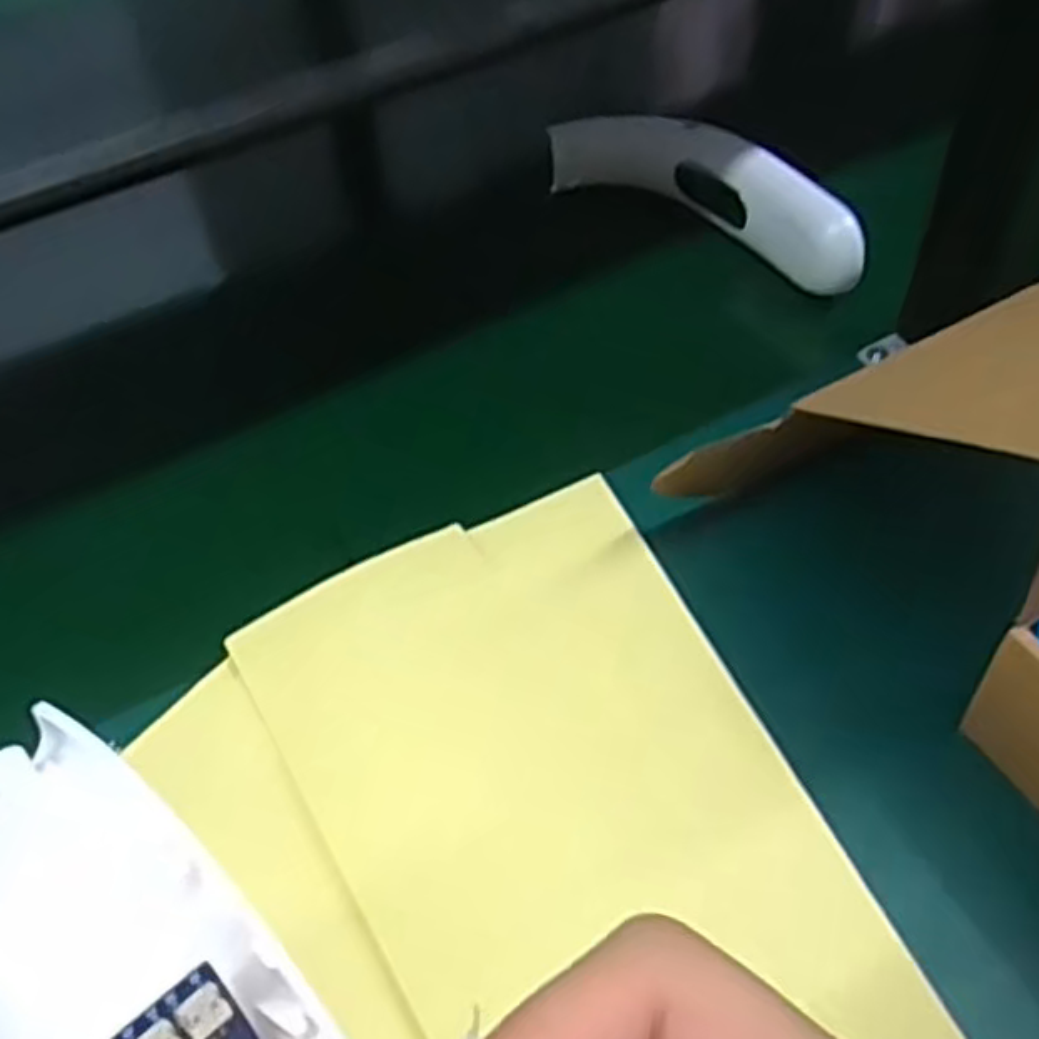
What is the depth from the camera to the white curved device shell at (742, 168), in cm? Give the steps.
Edge pixels: (547, 130), (866, 256)
Real size across the line of sight ≈ 19.4 cm
Size in the image = sqrt((866 - 547)^2 + (256 - 130)^2) = 343 px
Focal length ≈ 1000 px
Depth = focal length * real size / size in the image = 1000 * 19.4 / 343 = 56.6 cm
